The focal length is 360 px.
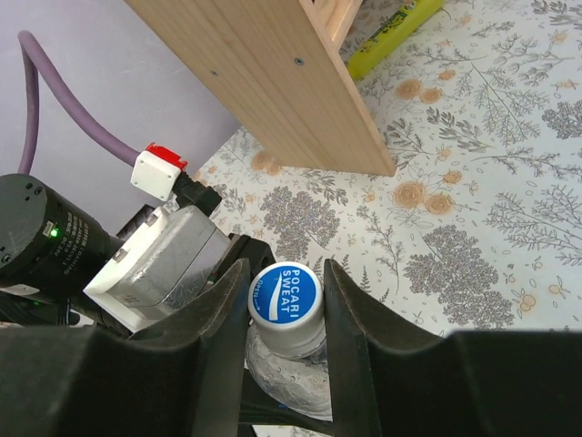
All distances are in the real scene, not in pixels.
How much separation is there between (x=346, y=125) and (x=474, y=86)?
0.677 ft

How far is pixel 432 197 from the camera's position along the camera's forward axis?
1.441 ft

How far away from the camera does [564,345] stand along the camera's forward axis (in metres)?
0.033

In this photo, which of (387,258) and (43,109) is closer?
(387,258)

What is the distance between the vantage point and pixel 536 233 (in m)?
0.363

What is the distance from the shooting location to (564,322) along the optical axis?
1.053 feet

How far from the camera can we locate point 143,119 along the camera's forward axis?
637mm

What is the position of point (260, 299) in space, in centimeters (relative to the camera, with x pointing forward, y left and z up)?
(13.1, 1.1, -2.8)

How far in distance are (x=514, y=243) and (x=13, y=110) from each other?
0.697 m

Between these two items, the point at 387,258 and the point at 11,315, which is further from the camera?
the point at 387,258

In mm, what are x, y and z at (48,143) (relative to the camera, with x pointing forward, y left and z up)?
(581, 399, 130)

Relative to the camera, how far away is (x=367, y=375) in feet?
0.212

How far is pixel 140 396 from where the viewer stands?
0.161ft

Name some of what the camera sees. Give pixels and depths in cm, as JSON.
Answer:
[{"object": "wooden shelf", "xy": [273, 82], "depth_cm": 39.1}]

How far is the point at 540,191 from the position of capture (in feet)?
1.242

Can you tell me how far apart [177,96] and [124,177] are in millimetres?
184

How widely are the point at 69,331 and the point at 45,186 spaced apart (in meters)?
0.176

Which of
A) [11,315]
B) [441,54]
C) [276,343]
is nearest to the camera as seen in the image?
[276,343]
